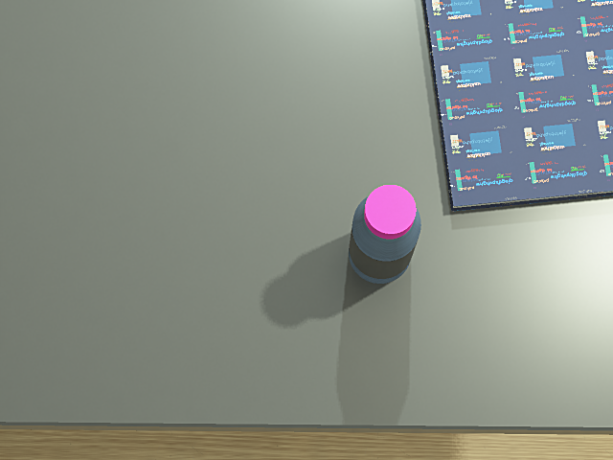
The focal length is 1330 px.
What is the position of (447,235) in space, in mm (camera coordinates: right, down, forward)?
(95, 4, 896)

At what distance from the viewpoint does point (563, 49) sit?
3.001 ft

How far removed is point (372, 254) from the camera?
81.5 cm

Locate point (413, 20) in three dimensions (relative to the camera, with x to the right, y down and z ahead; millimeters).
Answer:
(75, -147, 934)

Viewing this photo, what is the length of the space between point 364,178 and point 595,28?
19.1 cm

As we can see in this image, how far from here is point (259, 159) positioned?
90.8cm

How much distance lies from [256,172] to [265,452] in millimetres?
680

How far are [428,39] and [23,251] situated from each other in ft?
1.029

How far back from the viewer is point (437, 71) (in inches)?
35.84

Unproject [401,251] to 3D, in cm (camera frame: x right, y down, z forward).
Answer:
(5.8, 1.3, 81.0)

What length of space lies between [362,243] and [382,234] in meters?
0.030

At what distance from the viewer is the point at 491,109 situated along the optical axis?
904 mm

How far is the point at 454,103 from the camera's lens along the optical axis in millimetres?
905

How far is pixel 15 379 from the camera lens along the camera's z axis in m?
0.870

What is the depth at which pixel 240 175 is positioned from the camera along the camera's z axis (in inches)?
35.64

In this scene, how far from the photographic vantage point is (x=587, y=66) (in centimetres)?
91.2

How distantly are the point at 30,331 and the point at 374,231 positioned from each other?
24.9cm
